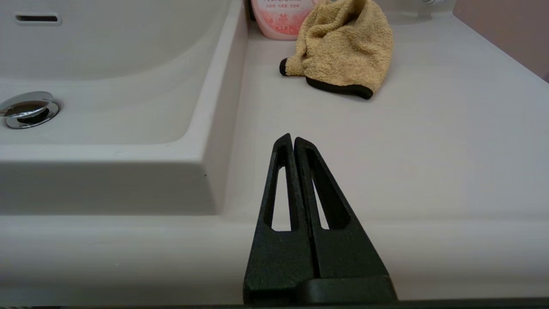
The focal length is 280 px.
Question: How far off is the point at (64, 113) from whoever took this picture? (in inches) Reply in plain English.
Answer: From the viewpoint of this photo, the point at (64, 113) is 15.2 inches away.

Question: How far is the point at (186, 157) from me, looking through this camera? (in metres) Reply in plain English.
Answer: From where the picture was taken, the point at (186, 157) is about 0.168 metres away.

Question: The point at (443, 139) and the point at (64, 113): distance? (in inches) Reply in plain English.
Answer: Between the point at (443, 139) and the point at (64, 113), the distance is 18.8 inches.

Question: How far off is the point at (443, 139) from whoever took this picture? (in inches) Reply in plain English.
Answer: In this image, the depth of the point at (443, 139) is roughly 10.3 inches.

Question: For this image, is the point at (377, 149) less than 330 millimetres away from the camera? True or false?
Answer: True

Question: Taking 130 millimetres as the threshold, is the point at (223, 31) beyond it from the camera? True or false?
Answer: True

